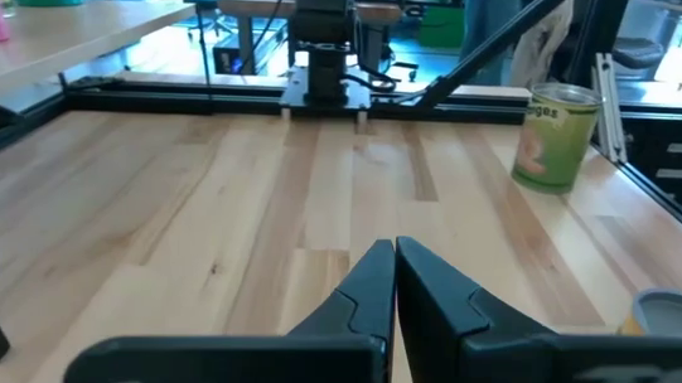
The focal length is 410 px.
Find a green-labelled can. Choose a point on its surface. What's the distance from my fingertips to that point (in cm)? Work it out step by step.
Where the fingertips would meet: at (392, 255), depth ≈ 11.0 cm
Green-labelled can: at (565, 105), depth ≈ 37.9 cm
Forward = object depth - fingertip depth = 37.9 - 11.0 = 26.9 cm
Right of the fingertips ≈ 18.7 cm
Down from the fingertips ≈ -9.3 cm
Distance = sqrt(forward^2 + right^2 + down^2) = sqrt(26.9^2 + 18.7^2 + (-9.3)^2) = 34.1 cm
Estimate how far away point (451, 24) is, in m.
3.363
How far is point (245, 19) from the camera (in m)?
1.715
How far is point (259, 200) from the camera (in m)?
0.390
